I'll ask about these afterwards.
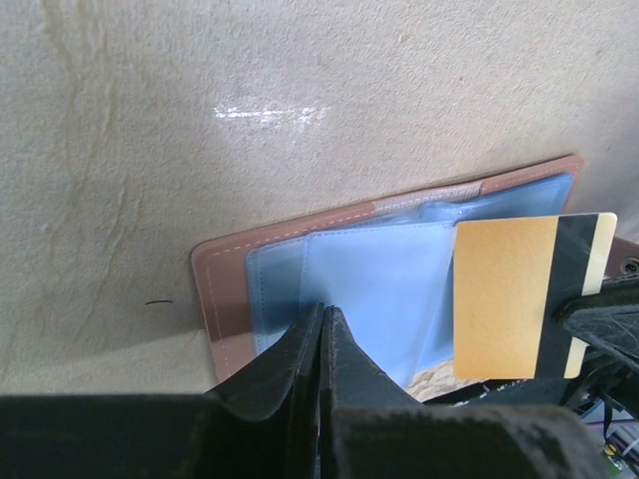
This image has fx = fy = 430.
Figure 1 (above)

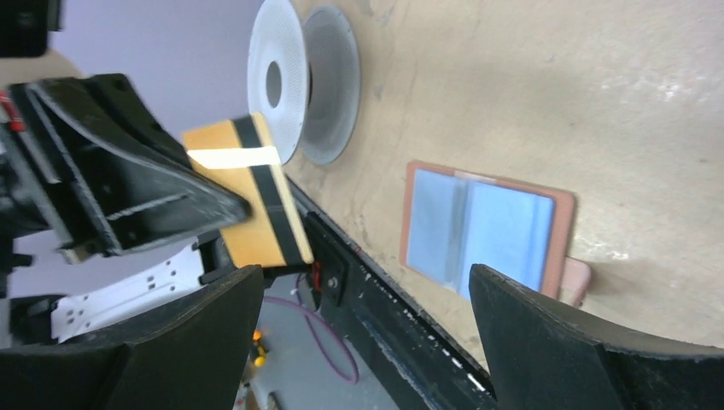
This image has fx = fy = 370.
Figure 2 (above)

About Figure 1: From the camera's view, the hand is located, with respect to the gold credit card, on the left.
